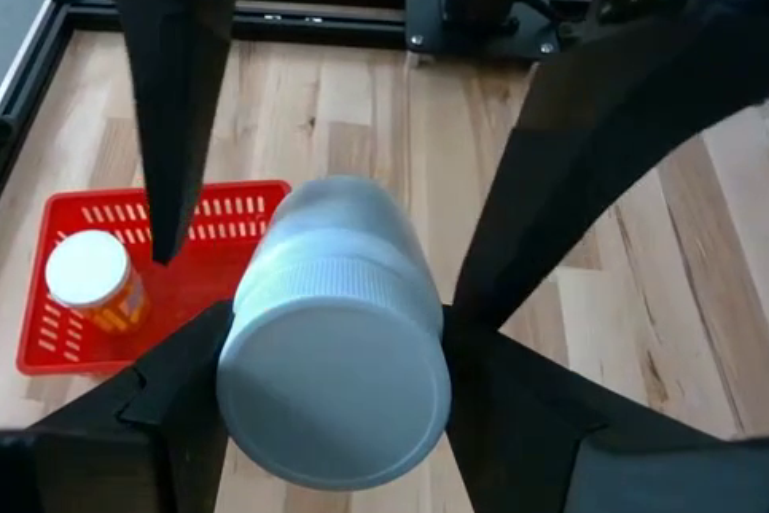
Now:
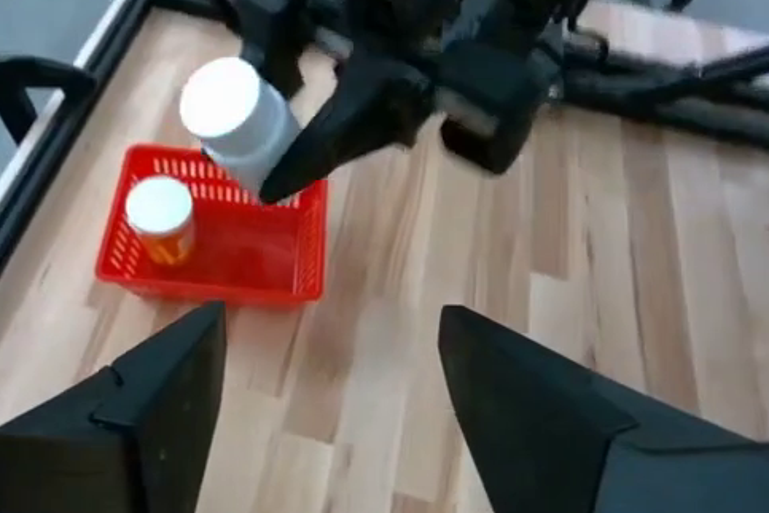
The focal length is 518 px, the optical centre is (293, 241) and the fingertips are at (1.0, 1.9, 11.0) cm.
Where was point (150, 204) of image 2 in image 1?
[74, 267]
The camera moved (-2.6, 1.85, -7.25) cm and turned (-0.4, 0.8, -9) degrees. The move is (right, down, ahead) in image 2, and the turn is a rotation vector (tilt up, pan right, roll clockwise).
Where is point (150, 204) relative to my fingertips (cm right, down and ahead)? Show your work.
In image 1: (74, 267)
Lens distortion: small
With the camera's turn undone = (74, 267) rotated by (0.4, -0.8, 9) degrees = (64, 228)
Parallax in x = 64 − 150 = -86 px
Pixels from centre = 64 − 293 = -229 px
Depth = (focal length × move right − pixels from centre × move ahead) ÷ parallax = (518 × (-2.6) − (-229) × (-7.25)) ÷ (-86) = (-1346.8 − 1660.25) ÷ (-86) = -3007.05 ÷ (-86) = 35.0 cm
Right of the camera = (x − centre x) × depth ÷ focal length = (150 − 293) × 35.0 ÷ 518 = -9.7 cm
Down from the camera = (y − centre y) × depth ÷ focal length = (204 − 241) × 35.0 ÷ 518 = -2.5 cm
From the fingertips = (right, down, depth) − fingertips = (-9.7, -2.5, 35.0) − (1.0, 1.9, 11.0) = (-10.7, -4.4, 24.0) cm
Between the fingers? no
